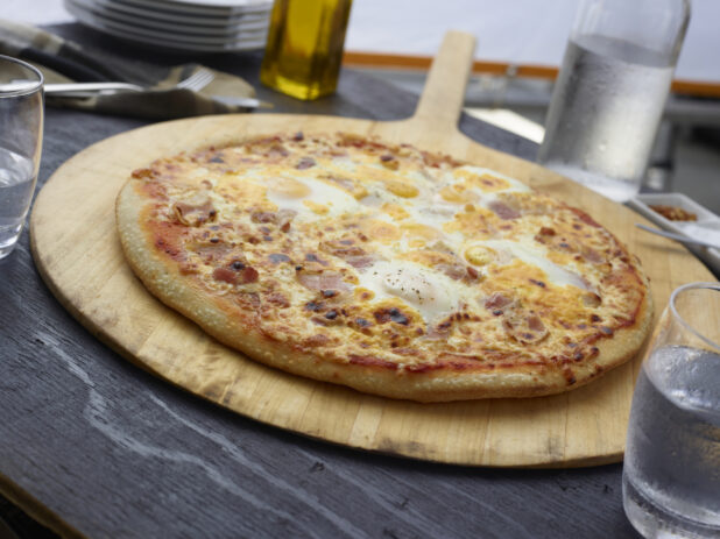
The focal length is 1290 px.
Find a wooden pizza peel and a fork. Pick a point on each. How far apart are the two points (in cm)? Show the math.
Wooden pizza peel: at (305, 401), depth ≈ 75.4 cm
Fork: at (117, 87), depth ≈ 109.9 cm
Offset in the image plane ≈ 29.1 cm
Depth offset = 109.9 - 75.4 = 34.5 cm
Straight-line distance = sqrt(offset in the image plane^2 + depth offset^2) = sqrt(29.1^2 + 34.5^2) = 45.1 cm
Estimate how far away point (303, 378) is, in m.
0.770
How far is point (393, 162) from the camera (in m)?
1.011
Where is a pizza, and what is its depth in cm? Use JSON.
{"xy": [382, 268], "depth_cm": 85.5}
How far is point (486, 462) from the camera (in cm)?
73.4
